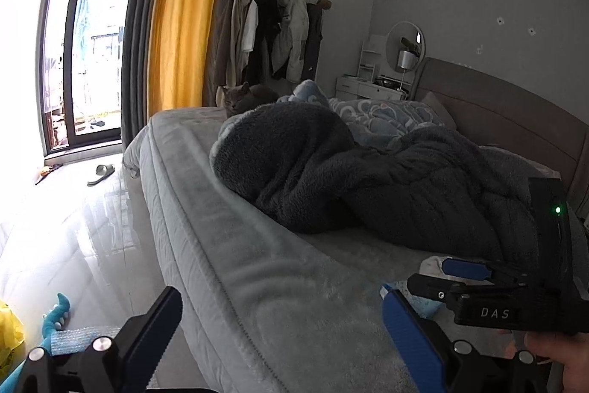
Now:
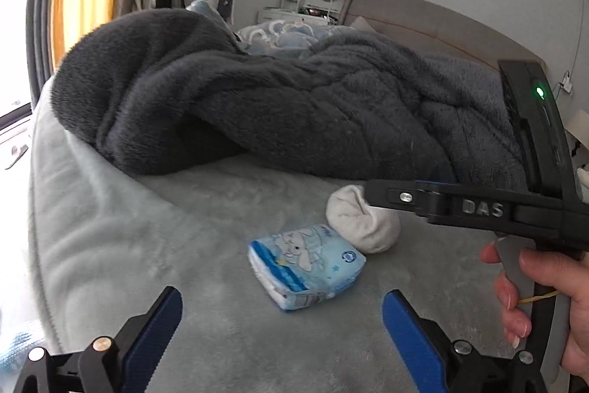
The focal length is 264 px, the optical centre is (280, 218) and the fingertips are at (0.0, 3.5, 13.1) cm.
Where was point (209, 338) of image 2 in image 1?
[365, 332]
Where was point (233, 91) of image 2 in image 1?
[371, 187]
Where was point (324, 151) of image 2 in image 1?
[419, 232]
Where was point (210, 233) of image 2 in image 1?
[356, 277]
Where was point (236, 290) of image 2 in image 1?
[376, 310]
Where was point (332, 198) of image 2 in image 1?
[423, 263]
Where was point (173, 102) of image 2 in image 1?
[335, 189]
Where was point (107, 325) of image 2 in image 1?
[300, 325]
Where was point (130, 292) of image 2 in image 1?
[314, 306]
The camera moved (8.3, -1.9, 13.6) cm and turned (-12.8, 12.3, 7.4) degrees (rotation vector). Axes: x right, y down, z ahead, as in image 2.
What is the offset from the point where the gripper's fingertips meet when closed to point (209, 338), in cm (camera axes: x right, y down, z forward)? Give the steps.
Same point in image 1: (365, 332)
Lens distortion: too large to triangulate
Depth ≈ 13.7 cm
Right of the camera ≈ -4.1 cm
Down from the camera ≈ 6.9 cm
Offset = (right, down, depth) - fingertips = (-4.1, 6.9, 13.7) - (0.0, 3.5, 13.1) = (-4.1, 3.4, 0.6) cm
Between the fingers? no
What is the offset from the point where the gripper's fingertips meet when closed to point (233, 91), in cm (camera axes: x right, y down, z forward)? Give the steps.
Same point in image 1: (371, 187)
Lens distortion: too large to triangulate
Depth ≈ 21.6 cm
Right of the camera ≈ -4.3 cm
Down from the camera ≈ -11.4 cm
Offset = (right, down, depth) - fingertips = (-4.3, -11.4, 21.6) - (0.0, 3.5, 13.1) = (-4.3, -14.9, 8.5) cm
Between the fingers? no
